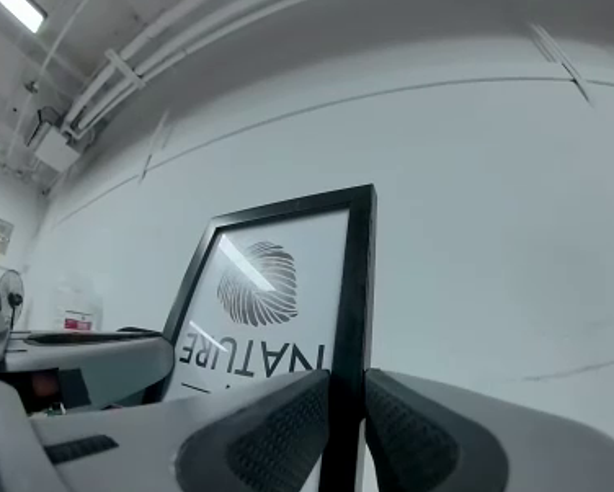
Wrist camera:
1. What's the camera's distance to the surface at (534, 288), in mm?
Depth: 488 millimeters.
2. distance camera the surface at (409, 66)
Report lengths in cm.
Depth: 94.8 centimeters.
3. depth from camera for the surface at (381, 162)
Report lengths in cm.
It's about 82.2 centimeters away.
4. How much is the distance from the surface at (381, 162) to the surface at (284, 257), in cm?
Close to 78.5 centimeters.
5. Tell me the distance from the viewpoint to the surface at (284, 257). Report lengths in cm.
Looks like 15.3 centimeters.
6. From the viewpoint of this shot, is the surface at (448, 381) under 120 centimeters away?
Yes
